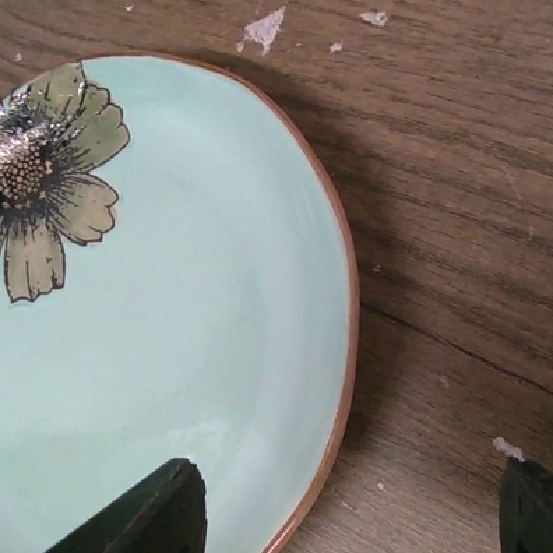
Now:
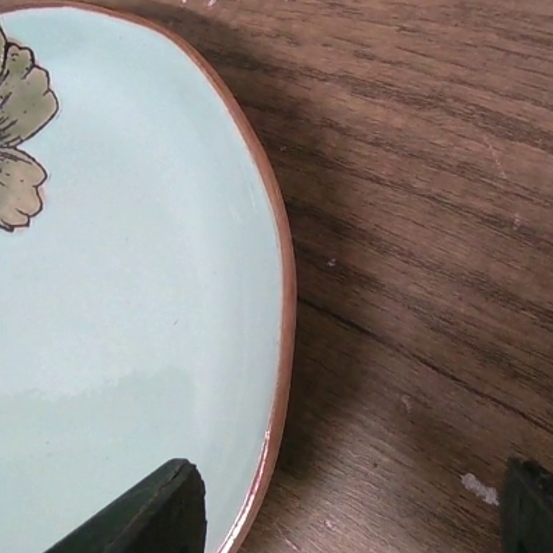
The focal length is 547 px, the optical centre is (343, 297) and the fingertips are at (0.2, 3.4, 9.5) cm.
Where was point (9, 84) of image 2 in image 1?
[84, 119]
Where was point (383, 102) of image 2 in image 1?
[417, 137]
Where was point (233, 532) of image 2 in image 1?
[299, 501]
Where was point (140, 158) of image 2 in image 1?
[208, 182]
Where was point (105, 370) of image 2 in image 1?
[177, 364]
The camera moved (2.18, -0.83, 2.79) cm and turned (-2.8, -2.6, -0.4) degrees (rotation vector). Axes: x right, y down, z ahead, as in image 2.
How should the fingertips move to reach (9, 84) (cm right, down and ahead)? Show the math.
Match in image 1: (84, 119)
Lens distortion: small
With the camera's turn undone = (84, 119) rotated by (2.8, 2.6, 0.4) degrees = (111, 91)
Parallax in x = 111 - 9 = 102 px
Pixels from centre = 111 - 343 = -232 px
Depth = (focal length × move right - pixels from centre × move ahead) / parallax = (547 × 2.18 - (-232) × 2.79) / 102 = (1192.46 - (-647.28)) / 102 = 1839.74 / 102 = 18.0 cm
Right of the camera ≈ -11.2 cm
Down from the camera ≈ -7.1 cm
From the fingertips = (right, down, depth) - fingertips = (-11.2, -7.1, 18.0) - (0.2, 3.4, 9.5) = (-11.4, -10.5, 8.5) cm
Between the fingers? no
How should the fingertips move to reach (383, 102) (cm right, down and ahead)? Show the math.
Match in image 1: (417, 137)
Lens distortion: small
With the camera's turn undone = (417, 137) rotated by (2.8, 2.6, 0.4) degrees = (445, 107)
Parallax in x = 445 - 383 = 62 px
Pixels from centre = 445 - 343 = 102 px
Depth = (focal length × move right - pixels from centre × move ahead) / parallax = (547 × 2.18 - 102 × 2.79) / 62 = (1192.46 - 284.58) / 62 = 907.88 / 62 = 14.6 cm
Right of the camera = (x - centre x) × depth / focal length = (383 - 343) × 14.6 / 547 = 1.1 cm
Down from the camera = (y - centre y) × depth / focal length = (102 - 297) × 14.6 / 547 = -5.2 cm
From the fingertips = (right, down, depth) - fingertips = (1.1, -5.2, 14.6) - (0.2, 3.4, 9.5) = (0.9, -8.6, 5.1) cm
Between the fingers? no
